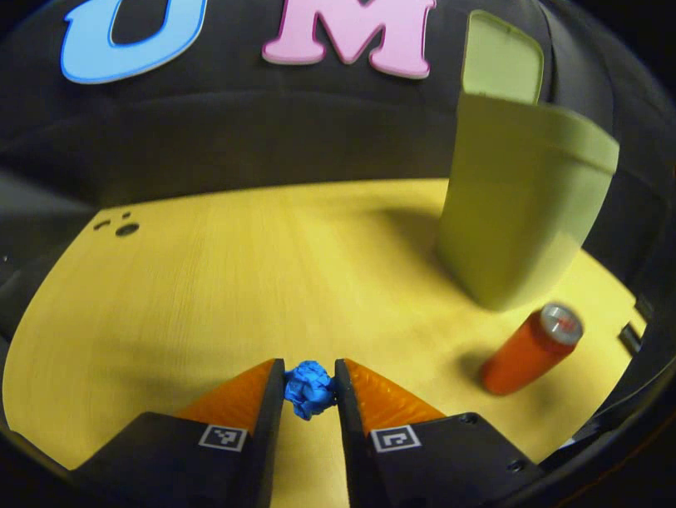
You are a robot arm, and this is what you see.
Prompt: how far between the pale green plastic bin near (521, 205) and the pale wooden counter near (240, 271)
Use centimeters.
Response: 37.6

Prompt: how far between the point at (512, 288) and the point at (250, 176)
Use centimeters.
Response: 54.2

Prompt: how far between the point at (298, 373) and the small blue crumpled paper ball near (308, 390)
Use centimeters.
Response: 1.3

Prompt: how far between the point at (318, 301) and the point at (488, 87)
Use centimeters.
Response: 43.7

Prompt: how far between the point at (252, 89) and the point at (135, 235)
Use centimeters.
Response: 39.4

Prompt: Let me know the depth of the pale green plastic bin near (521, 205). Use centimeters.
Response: 23.8

